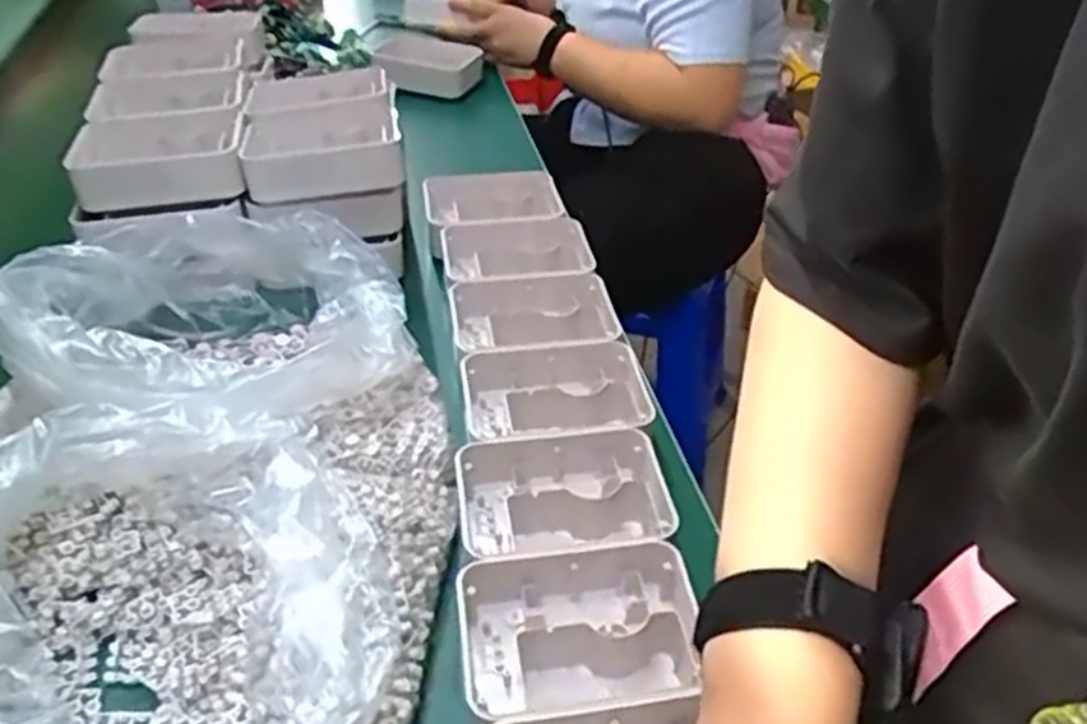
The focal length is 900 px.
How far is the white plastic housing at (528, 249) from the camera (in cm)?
79.9
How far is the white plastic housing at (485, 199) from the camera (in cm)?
86.0
